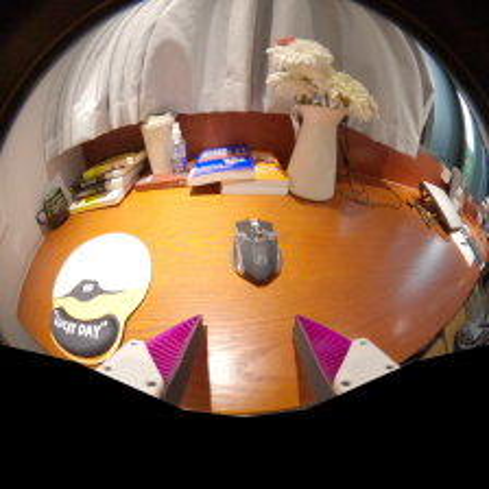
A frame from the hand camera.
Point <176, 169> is 45 millimetres above the work surface.
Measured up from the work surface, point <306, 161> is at 88 millimetres.
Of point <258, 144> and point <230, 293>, point <230, 293> is lower.
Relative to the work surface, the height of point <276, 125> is 133 millimetres.
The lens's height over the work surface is 210 millimetres.
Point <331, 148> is 128 millimetres above the work surface.
